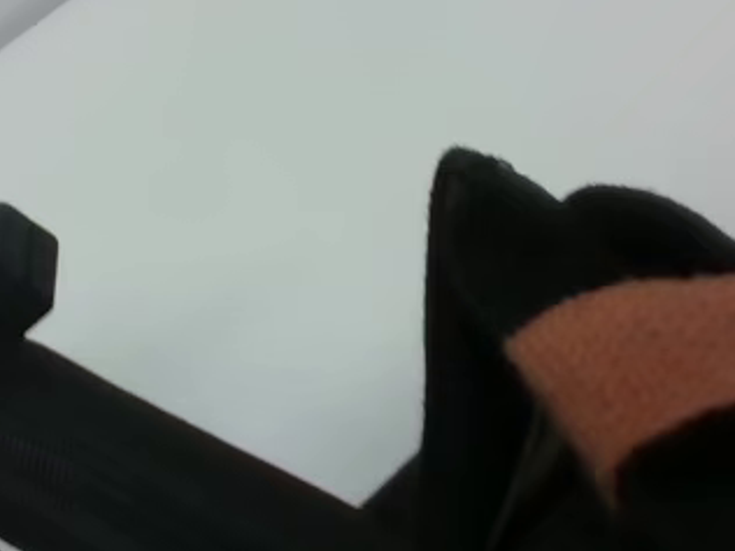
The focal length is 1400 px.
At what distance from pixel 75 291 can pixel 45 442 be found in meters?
0.320

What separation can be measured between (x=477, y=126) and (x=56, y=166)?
0.193 metres

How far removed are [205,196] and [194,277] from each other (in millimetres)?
41

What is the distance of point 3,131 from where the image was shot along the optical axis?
0.629 metres

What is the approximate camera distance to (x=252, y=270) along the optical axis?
0.506 meters

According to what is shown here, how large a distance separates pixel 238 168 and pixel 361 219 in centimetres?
7.0

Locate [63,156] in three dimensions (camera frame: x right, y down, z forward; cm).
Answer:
(-13.0, -5.1, 59.7)

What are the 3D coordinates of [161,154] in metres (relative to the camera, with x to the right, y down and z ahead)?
(-0.084, -0.049, 0.571)

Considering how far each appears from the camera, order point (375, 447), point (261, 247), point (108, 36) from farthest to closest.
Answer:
1. point (108, 36)
2. point (261, 247)
3. point (375, 447)

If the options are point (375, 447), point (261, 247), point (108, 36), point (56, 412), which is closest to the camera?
point (56, 412)

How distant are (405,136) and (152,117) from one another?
12.8cm

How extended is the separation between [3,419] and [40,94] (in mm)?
429

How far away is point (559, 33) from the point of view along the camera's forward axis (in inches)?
20.54

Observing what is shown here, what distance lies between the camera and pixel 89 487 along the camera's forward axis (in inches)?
8.62

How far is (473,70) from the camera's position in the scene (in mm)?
527

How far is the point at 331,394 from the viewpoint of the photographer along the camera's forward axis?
0.455 metres

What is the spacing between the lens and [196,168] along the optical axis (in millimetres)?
556

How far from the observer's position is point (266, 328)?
19.10 inches

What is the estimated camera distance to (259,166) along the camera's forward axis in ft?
1.779

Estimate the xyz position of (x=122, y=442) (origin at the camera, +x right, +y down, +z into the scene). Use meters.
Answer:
(-0.039, 0.027, 0.223)

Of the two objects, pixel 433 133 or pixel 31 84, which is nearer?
pixel 433 133

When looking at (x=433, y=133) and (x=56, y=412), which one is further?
(x=433, y=133)

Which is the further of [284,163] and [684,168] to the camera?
[284,163]
